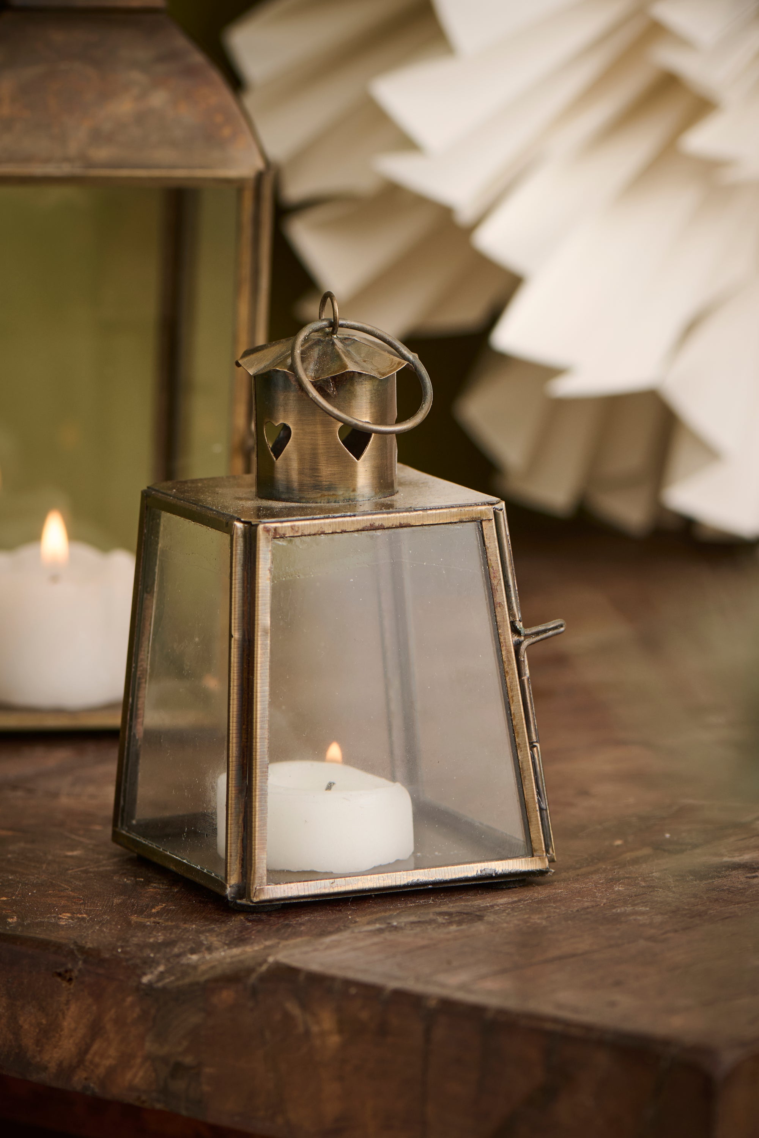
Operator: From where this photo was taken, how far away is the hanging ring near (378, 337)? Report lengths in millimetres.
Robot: 395 mm
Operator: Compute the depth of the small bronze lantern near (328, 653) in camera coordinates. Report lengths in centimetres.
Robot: 38.3 cm
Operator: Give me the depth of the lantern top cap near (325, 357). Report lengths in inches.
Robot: 15.0 in
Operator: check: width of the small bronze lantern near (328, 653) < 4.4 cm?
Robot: nope
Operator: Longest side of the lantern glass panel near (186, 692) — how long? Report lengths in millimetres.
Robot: 65 mm
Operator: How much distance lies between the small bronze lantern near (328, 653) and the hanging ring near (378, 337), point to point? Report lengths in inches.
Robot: 2.5 in
